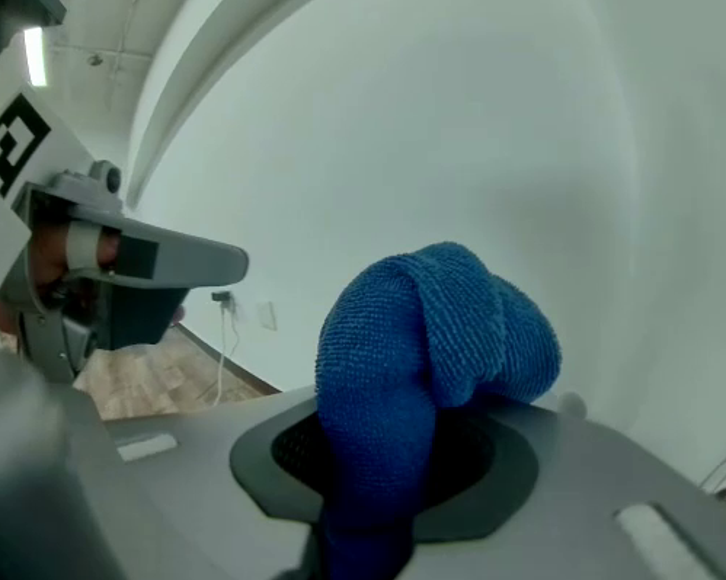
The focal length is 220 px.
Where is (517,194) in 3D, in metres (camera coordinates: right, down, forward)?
(0.208, -0.130, 0.238)

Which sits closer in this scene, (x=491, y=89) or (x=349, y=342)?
(x=349, y=342)

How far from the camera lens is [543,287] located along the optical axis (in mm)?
247

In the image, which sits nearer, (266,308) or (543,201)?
(543,201)

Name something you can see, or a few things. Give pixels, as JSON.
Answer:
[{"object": "blue cloth", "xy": [429, 336]}]

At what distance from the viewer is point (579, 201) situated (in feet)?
0.628

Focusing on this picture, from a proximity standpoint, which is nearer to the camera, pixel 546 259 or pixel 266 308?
pixel 546 259

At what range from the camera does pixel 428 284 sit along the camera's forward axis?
6.5 cm

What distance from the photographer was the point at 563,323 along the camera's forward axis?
0.783 ft

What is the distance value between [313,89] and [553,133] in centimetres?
48.3

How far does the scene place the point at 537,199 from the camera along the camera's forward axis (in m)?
0.224

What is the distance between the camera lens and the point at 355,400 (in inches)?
2.58

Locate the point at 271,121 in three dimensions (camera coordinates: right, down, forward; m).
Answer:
(-0.256, -0.437, 0.475)

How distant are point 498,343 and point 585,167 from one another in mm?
324

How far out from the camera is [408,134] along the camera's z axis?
301 mm

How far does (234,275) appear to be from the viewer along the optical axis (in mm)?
141

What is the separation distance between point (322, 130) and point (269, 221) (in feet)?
0.878

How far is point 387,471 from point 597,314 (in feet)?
1.141
